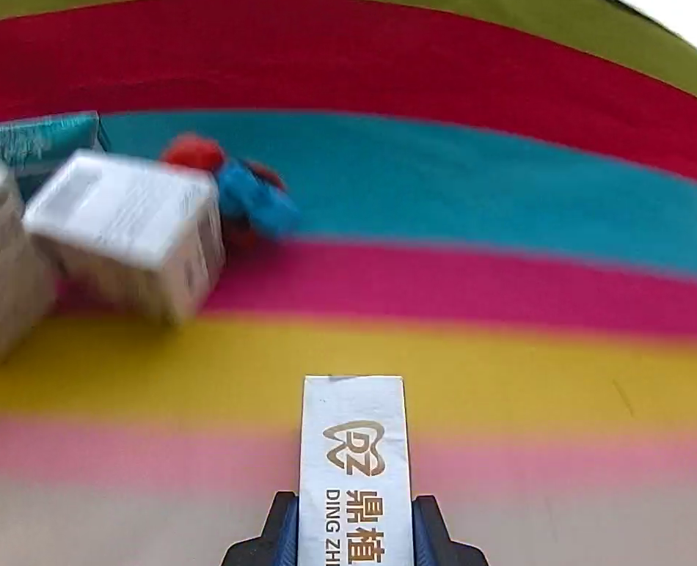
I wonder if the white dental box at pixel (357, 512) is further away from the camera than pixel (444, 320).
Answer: No
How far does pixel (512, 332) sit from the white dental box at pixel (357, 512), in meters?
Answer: 0.099
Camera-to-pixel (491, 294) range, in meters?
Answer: 0.179
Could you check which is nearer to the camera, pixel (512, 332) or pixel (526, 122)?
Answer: pixel (512, 332)
